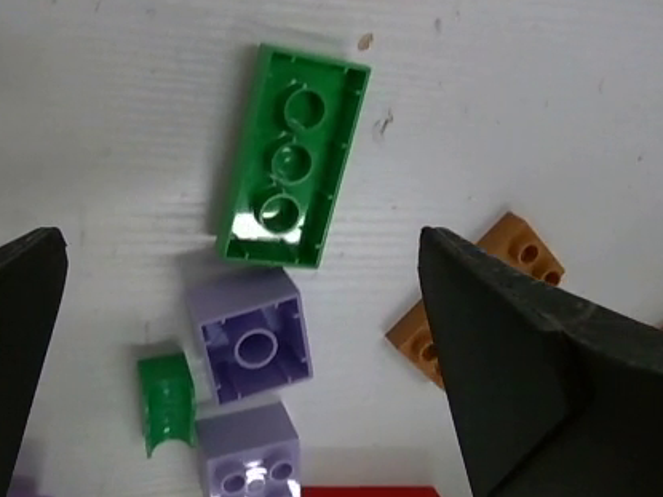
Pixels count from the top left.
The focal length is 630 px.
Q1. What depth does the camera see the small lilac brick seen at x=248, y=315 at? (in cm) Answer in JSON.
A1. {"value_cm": 19}

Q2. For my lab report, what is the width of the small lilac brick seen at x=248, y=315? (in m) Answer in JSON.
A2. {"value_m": 0.03}

